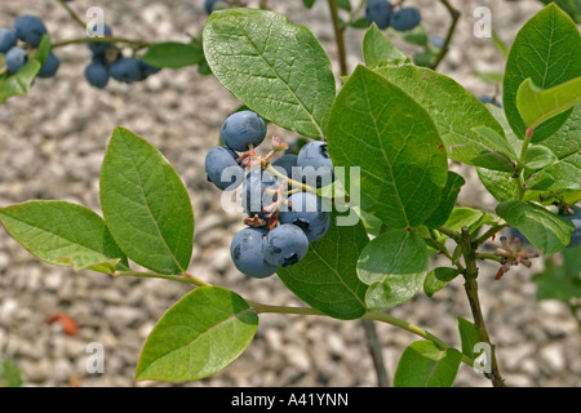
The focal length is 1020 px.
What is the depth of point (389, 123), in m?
0.272
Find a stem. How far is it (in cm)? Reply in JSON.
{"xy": [477, 303], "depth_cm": 32.6}
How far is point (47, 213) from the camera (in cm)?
31.0
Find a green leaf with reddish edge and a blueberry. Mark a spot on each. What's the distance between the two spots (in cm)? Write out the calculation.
Green leaf with reddish edge: pixel (387, 149), depth ~ 27.7 cm
Blueberry: pixel (307, 216), depth ~ 28.6 cm
Difference across the image ~ 2.8 cm
Depth difference = 28.6 - 27.7 = 0.9 cm
Total distance = sqrt(difference across the image**2 + depth difference**2) = sqrt(2.8**2 + 0.9**2) = 2.9 cm
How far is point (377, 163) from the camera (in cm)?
28.0
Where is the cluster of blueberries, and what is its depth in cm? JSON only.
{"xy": [270, 195], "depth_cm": 28.7}
